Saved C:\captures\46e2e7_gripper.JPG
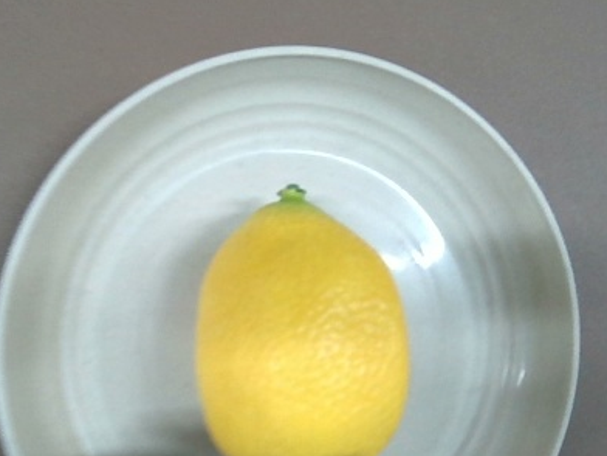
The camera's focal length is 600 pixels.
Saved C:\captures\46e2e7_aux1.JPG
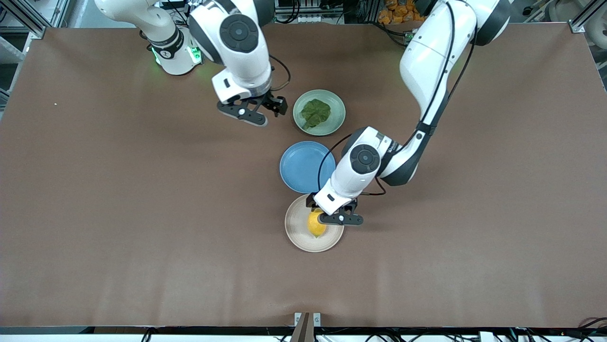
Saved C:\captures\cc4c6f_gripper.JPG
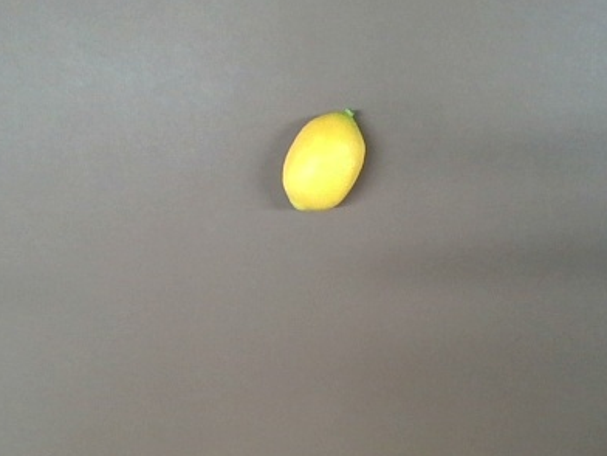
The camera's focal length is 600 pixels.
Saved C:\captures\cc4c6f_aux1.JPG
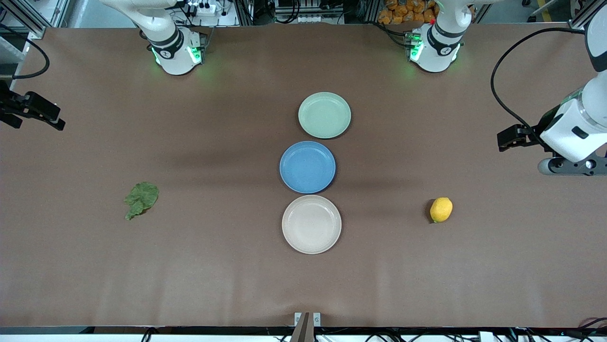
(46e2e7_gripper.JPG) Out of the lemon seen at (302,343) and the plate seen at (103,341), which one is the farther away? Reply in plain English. The plate.
